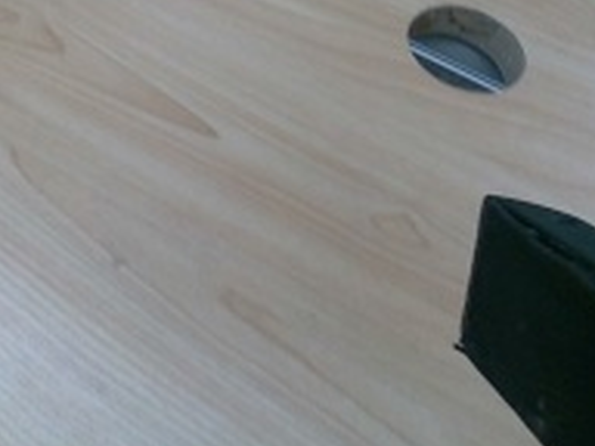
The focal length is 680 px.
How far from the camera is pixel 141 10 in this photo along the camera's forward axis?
0.897ft

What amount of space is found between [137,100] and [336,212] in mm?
85

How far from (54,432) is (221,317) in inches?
2.45

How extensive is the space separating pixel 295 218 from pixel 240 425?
7.5 cm

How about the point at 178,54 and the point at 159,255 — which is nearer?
the point at 159,255

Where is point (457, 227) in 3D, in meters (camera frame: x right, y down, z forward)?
(0.055, 0.001, 0.257)

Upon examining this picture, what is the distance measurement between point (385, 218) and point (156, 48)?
0.112 meters

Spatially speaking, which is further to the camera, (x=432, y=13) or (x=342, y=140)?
(x=432, y=13)

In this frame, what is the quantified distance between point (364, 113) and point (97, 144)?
0.105 m

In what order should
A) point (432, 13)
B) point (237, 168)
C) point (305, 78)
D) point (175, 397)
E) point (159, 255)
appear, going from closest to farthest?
point (175, 397) → point (159, 255) → point (237, 168) → point (305, 78) → point (432, 13)

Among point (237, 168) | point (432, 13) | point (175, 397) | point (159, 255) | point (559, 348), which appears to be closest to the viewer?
point (559, 348)

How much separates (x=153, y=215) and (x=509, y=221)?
0.157 m

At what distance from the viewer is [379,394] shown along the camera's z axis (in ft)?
0.719

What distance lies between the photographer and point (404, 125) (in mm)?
274

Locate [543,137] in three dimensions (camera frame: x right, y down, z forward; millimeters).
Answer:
(94, -34, 287)

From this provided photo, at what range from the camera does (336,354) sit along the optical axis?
8.73 inches

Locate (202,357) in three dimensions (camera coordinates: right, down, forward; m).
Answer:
(-0.030, 0.042, 0.210)

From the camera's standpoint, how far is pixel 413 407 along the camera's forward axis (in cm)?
22.0

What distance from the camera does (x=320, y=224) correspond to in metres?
0.244

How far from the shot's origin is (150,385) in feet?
0.661

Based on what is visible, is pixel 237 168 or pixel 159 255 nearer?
pixel 159 255

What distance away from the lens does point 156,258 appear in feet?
0.728

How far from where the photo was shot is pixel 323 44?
0.286 m
